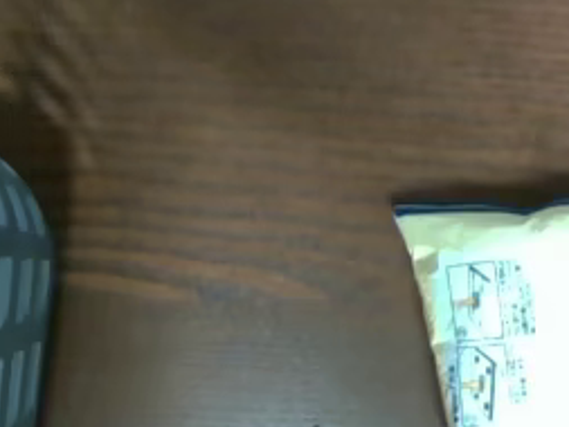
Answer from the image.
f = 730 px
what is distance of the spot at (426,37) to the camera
33.2 cm

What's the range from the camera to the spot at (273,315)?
32.6 cm

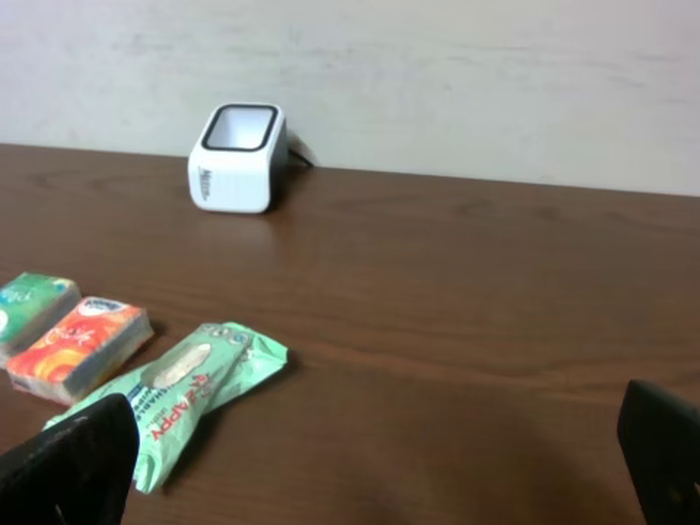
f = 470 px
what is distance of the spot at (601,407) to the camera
28.9 cm

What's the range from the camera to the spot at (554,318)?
36.0 cm

